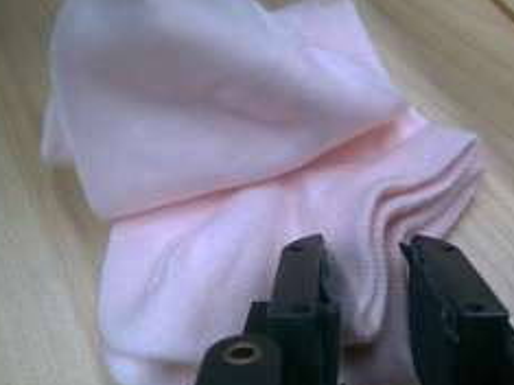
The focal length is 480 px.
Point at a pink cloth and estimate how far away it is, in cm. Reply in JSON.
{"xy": [241, 138], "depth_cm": 9.9}
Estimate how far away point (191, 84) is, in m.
0.090
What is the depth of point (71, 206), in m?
0.131
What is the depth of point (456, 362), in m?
0.068
